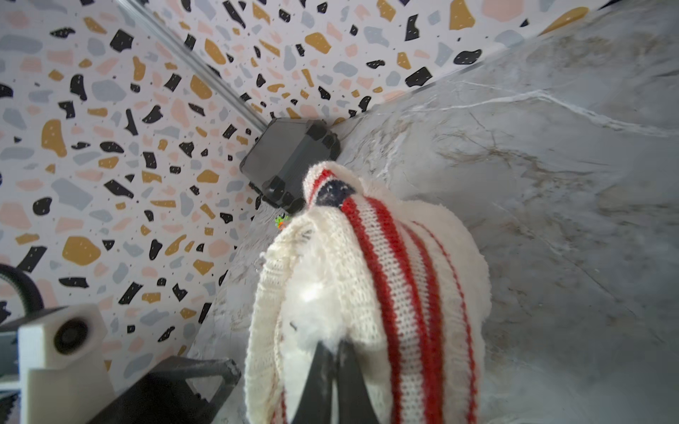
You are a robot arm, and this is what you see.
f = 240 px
viewer distance to point (216,33) - 0.628 m
viewer distance to point (612,66) - 0.291 m
viewer distance to point (398,279) - 0.081 m
